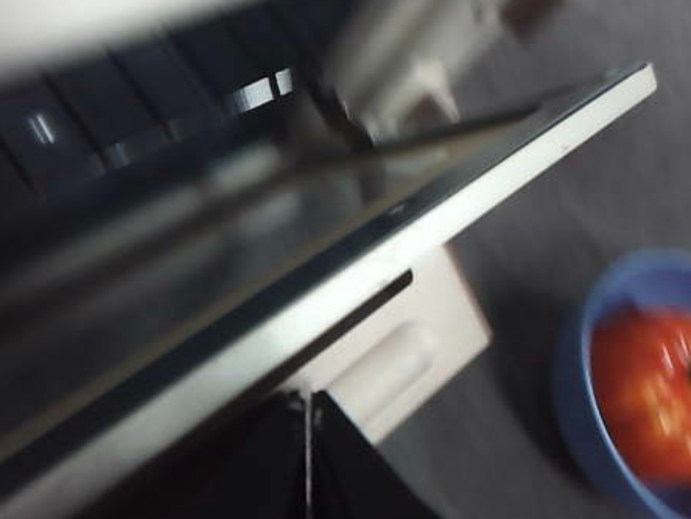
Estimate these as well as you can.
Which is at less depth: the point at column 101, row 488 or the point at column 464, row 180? point at column 101, row 488
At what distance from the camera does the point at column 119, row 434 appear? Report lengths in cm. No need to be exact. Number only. 9
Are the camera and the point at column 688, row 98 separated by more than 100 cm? no
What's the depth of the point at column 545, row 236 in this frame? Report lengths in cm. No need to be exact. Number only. 41
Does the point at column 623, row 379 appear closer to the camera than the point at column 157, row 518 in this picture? no
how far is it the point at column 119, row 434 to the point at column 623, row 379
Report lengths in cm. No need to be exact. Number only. 30
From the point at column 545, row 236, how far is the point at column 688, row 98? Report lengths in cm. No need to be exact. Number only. 19
